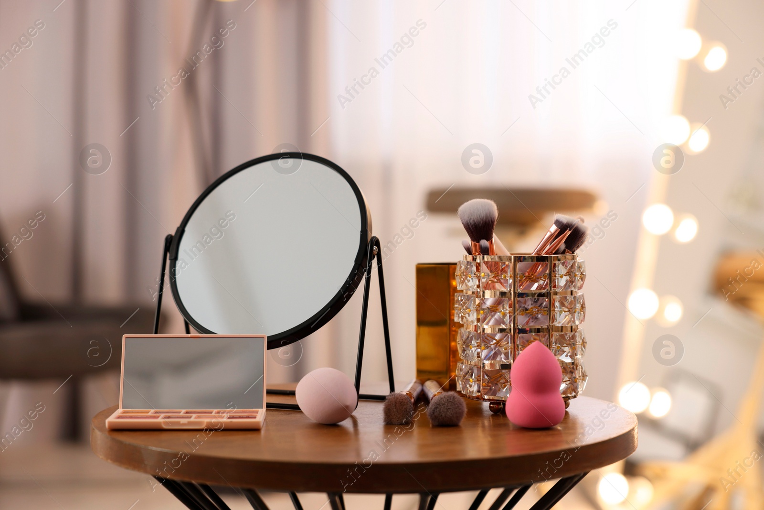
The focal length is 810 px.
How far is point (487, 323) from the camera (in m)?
0.594
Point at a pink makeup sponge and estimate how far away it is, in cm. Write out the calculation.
Pixel: (535, 389)
Edge pixels: (535, 428), (536, 341)
Size in the image = sqrt((536 - 535)**2 + (428 - 341)**2) = 87 px
Physical size ~ 5.8 cm
Depth = focal length * physical size / size in the image = 810 * 5.8 / 87 = 54.0 cm
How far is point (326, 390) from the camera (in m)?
0.563
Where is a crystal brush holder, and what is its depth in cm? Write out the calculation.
Pixel: (517, 320)
Edge pixels: (467, 396), (561, 255)
Size in the image = sqrt((561 - 467)**2 + (396 - 255)**2) = 169 px
Physical size ~ 12.4 cm
Depth = focal length * physical size / size in the image = 810 * 12.4 / 169 = 59.4 cm
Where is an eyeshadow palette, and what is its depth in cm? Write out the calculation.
Pixel: (192, 382)
Edge pixels: (120, 387), (263, 378)
Size in the image = sqrt((263 - 120)**2 + (387 - 378)**2) = 143 px
Physical size ~ 10.5 cm
Depth = focal length * physical size / size in the image = 810 * 10.5 / 143 = 59.5 cm
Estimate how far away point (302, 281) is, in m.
0.668
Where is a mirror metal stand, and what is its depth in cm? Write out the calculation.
Pixel: (362, 335)
Edge pixels: (158, 294), (387, 337)
Size in the image = sqrt((387 - 158)**2 + (337 - 294)**2) = 233 px
Physical size ~ 18.5 cm
Depth = focal length * physical size / size in the image = 810 * 18.5 / 233 = 64.3 cm
